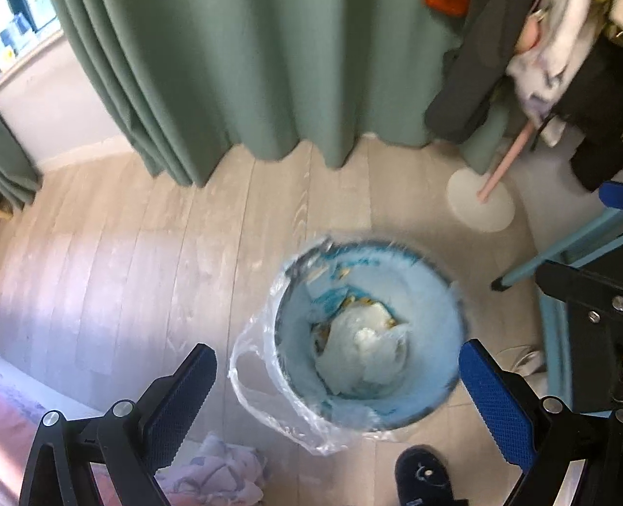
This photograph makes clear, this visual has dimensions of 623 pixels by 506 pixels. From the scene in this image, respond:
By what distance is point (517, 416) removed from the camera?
61 millimetres

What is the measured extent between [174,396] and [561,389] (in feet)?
2.049

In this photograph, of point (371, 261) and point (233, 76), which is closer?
point (371, 261)

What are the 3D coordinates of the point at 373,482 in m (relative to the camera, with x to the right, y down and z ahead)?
(0.123, 0.496, 0.497)

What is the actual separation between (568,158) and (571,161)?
108 millimetres

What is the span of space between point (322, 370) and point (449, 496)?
392 millimetres

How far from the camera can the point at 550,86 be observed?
0.293 meters

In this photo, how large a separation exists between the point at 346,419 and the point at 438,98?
559 mm

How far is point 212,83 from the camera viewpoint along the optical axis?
2.045 ft

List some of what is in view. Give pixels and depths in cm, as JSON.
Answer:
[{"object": "round bin", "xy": [420, 285], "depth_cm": 39.1}, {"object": "teal chair", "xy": [581, 247], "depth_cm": 38.3}]

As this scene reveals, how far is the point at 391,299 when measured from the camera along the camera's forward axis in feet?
1.643

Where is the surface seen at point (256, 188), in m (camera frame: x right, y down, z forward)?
(-0.153, -0.179, 0.809)

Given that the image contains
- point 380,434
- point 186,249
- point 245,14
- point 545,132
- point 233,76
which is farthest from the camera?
point 186,249

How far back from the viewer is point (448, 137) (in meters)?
0.528

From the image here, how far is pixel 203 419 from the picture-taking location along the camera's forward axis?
56.7 centimetres

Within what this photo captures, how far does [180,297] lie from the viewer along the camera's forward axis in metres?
0.690

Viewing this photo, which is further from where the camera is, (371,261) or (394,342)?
(394,342)

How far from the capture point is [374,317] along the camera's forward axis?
543 millimetres
